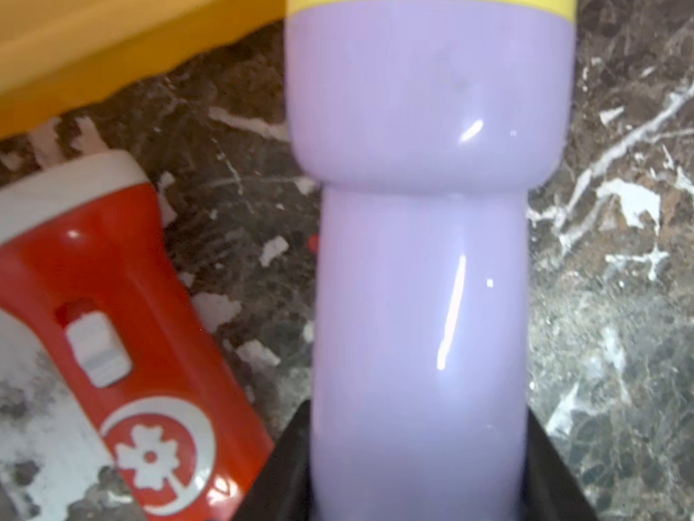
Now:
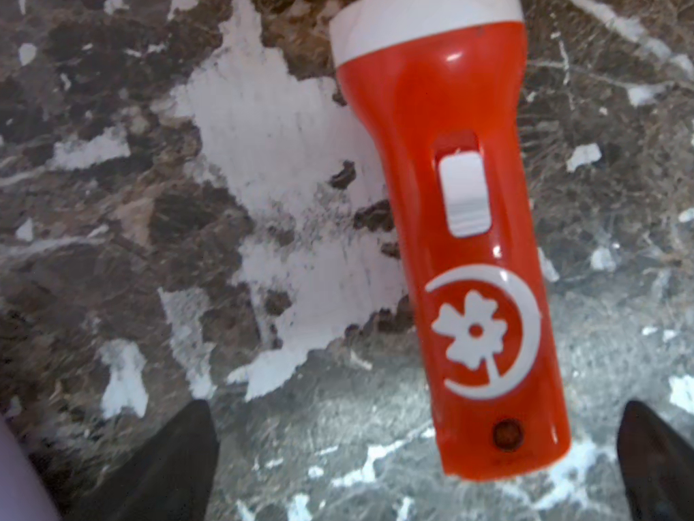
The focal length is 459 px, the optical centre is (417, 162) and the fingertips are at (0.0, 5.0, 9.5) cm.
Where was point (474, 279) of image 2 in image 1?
[134, 415]
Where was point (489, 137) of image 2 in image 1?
[111, 293]
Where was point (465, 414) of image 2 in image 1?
out of view
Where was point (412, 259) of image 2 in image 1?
[85, 413]
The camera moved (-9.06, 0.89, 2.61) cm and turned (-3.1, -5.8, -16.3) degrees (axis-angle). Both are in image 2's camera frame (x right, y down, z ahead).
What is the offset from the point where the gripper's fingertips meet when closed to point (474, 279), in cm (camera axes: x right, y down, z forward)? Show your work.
In image 1: (134, 415)
Lens distortion: small
With the camera's turn undone = (134, 415) rotated by (3.1, 5.8, 16.3) degrees = (149, 295)
Shift in x = 149 - 474 = -325 px
Pixels from centre = 149 - 417 = -268 px
Depth = (focal length * move right - pixels from centre * move ahead) / shift = (459 * (-9.06) - (-268) * 2.61) / (-325) = (-4158.54 - (-699.48)) / (-325) = -3459.06 / (-325) = 10.6 cm
Right of the camera ≈ 1.3 cm
Down from the camera ≈ 2.5 cm
From the fingertips = (right, down, depth) - fingertips = (1.3, 2.5, 10.6) - (0.0, 5.0, 9.5) = (1.3, -2.5, 1.1) cm
Between the fingers? no
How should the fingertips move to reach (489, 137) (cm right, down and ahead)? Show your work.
In image 1: (111, 293)
Lens distortion: small
With the camera's turn undone = (111, 293) rotated by (3.1, 5.8, 16.3) degrees = (157, 182)
Shift in x = 157 - 489 = -332 px
Pixels from centre = 157 - 417 = -260 px
Depth = (focal length * move right - pixels from centre * move ahead) / shift = (459 * (-9.06) - (-260) * 2.61) / (-332) = (-4158.54 - (-678.6)) / (-332) = -3479.94 / (-332) = 10.5 cm
Right of the camera = (x - centre x) * depth / focal length = (489 - 417) * 10.5 / 459 = 1.6 cm
Down from the camera = (y - centre y) * depth / focal length = (137 - 162) * 10.5 / 459 = -0.6 cm
From the fingertips = (right, down, depth) - fingertips = (1.6, -0.6, 10.5) - (0.0, 5.0, 9.5) = (1.6, -5.6, 1.0) cm
Between the fingers? no
